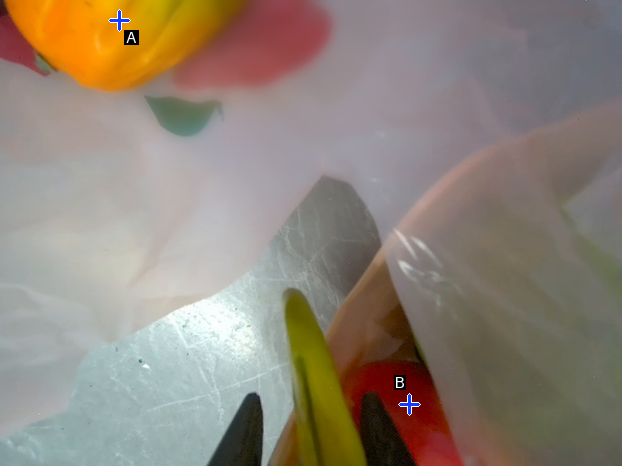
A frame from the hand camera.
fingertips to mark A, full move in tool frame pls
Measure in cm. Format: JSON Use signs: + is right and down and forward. {"right_cm": -4.6, "down_cm": -9.8, "forward_cm": 2.7}
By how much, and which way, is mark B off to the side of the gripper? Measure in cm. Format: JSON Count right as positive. {"right_cm": 3.6}
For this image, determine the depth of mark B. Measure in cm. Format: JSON {"answer_cm": 11.4}
